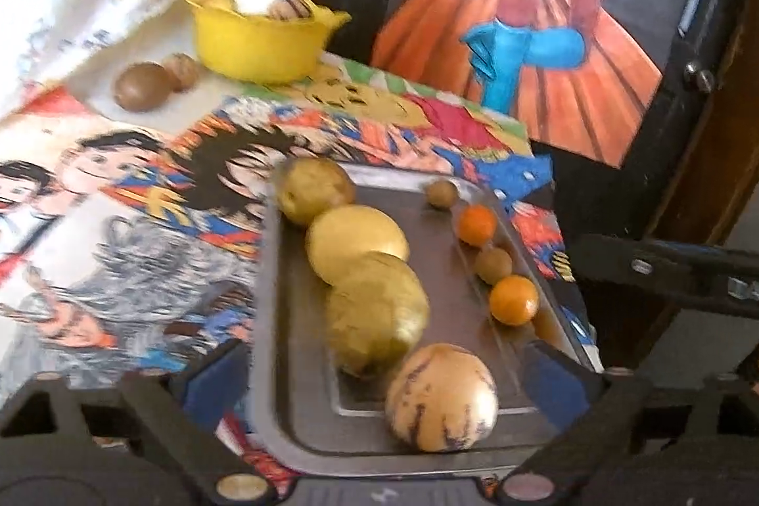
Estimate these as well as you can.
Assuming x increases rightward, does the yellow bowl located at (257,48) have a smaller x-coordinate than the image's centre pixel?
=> Yes.
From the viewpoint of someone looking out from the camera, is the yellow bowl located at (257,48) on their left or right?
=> Left.
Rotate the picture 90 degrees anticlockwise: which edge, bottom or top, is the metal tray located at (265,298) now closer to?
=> Bottom.
